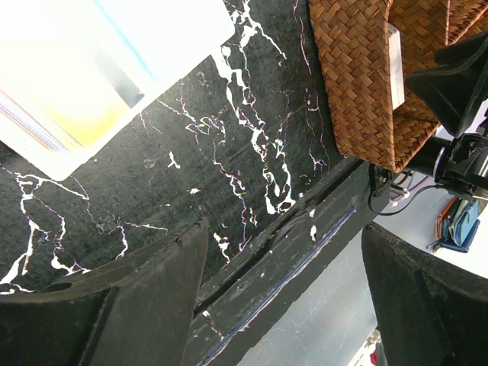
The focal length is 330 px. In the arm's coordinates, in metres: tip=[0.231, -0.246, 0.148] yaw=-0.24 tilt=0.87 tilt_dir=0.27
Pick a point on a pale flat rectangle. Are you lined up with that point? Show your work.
Pale flat rectangle: at (85, 69)
Where the gripper would land if it went straight down: (147, 147)
Offset right in the image ≈ -0.027 m
Offset up in the image ≈ 0.056 m
Image right, in the arm's axes = (cos(yaw), sin(yaw)) = (cos(-0.24), sin(-0.24)) = (0.971, -0.238)
Image up, in the arm's axes = (-sin(yaw), cos(yaw)) = (0.238, 0.971)
Move = offset right × image right + offset up × image up = -0.027 × (0.971, -0.238) + 0.056 × (0.238, 0.971) = (-0.013, 0.061) m
Goal = tip + move = (0.231, -0.246) + (-0.013, 0.061) = (0.218, -0.185) m
Length of the move = √((-0.013)² + 0.061²) = 0.062 m
Lined up (within 0.02 m)? 0.062 ≥ 0.02, so no
